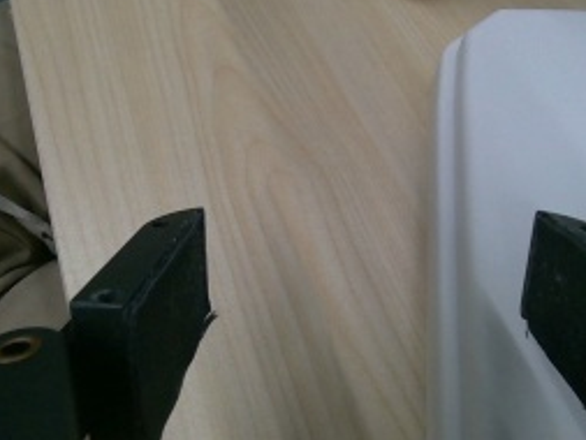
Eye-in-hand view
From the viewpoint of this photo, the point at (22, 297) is 24.9 cm away.
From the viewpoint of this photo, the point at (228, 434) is 13.3 cm away.
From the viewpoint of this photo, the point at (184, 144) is 17.6 cm away.
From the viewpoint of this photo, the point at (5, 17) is 32.0 cm away.
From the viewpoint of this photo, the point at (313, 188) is 16.5 cm away.
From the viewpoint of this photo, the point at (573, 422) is 8.8 cm away.
